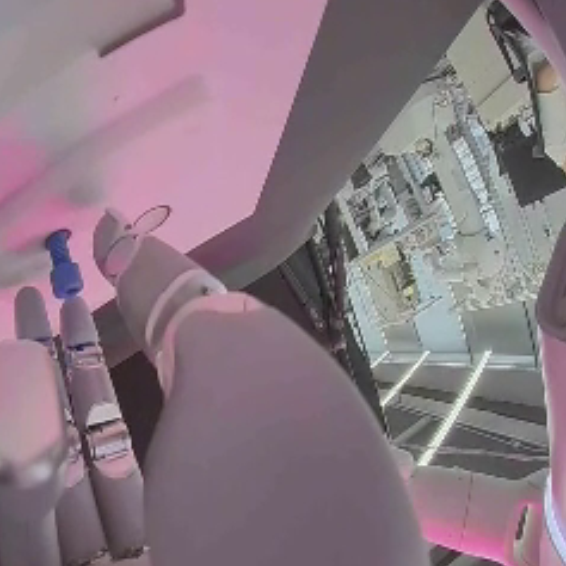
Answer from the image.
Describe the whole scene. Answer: A robot hand with pale, jointed fingers reaches over a surface lit in pink, with a small blue object and a thin ring near its fingertips. A grey edge borders the surface. Beyond it is a cluttered room with equipment and bright strips of light, seen at a tilted angle.
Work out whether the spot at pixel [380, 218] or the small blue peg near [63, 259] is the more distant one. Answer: the spot at pixel [380, 218]
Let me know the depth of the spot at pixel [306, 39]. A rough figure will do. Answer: 12 cm
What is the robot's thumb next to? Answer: A thin ring and a small blue object
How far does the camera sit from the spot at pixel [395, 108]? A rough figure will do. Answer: 26 cm
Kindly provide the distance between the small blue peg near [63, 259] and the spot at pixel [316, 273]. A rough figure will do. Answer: 69 cm
